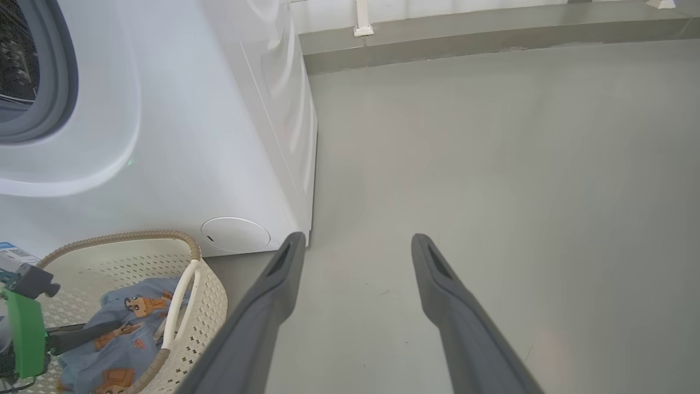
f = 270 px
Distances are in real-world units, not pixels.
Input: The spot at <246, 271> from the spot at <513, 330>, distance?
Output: 41 cm.
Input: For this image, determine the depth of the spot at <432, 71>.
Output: 91 cm.
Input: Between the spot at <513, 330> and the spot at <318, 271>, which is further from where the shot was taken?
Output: The spot at <318, 271>.
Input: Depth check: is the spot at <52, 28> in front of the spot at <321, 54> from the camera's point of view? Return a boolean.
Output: True
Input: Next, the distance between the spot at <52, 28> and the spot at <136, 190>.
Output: 19 cm.
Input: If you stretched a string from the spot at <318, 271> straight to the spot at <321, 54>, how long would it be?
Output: 77 cm.
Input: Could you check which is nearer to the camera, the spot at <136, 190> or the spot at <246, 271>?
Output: The spot at <136, 190>.
